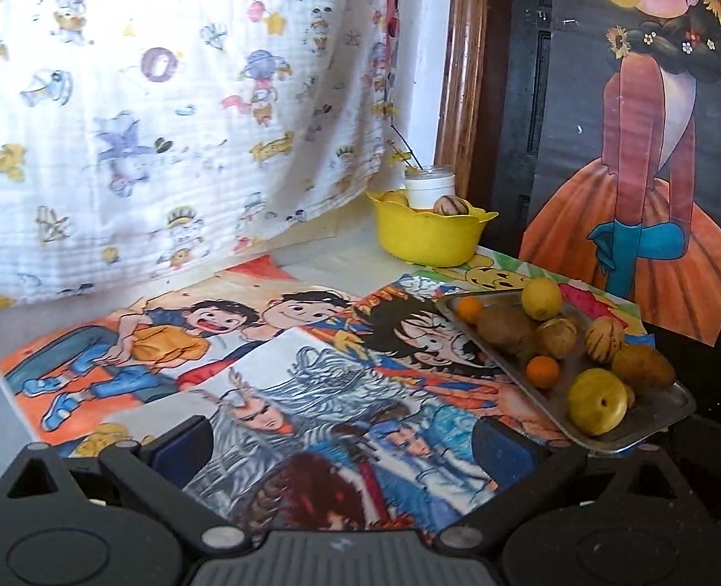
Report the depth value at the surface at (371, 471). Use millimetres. 227 millimetres
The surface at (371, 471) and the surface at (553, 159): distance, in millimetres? 886 millimetres
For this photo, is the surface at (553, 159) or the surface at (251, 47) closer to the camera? The surface at (251, 47)
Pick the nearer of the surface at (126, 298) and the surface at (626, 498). The surface at (626, 498)
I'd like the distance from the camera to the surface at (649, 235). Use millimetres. 781 millimetres
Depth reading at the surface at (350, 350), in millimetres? 372 millimetres
